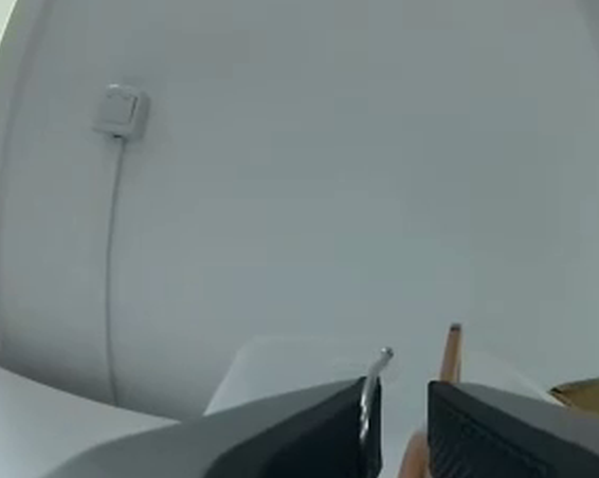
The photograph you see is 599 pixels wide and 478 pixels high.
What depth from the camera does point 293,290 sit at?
62.4 centimetres

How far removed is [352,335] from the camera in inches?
24.77

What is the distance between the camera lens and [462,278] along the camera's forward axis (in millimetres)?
622

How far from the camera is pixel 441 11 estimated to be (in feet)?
1.878

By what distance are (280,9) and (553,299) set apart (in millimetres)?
928

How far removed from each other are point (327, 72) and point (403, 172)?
0.251m

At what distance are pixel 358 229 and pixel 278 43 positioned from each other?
403 mm

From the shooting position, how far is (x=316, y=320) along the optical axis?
0.627 meters

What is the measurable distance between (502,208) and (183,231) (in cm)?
66.6

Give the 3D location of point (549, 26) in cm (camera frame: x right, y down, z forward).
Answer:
(61.6, -57.8, 56.7)

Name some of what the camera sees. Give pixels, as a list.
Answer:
- wooden clothes hanger [449,354]

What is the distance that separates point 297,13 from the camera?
58.1cm

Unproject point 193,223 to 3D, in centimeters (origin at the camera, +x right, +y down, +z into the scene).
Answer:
(-19.8, -2.9, 61.7)

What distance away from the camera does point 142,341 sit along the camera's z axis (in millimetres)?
634

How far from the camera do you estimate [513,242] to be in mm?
615
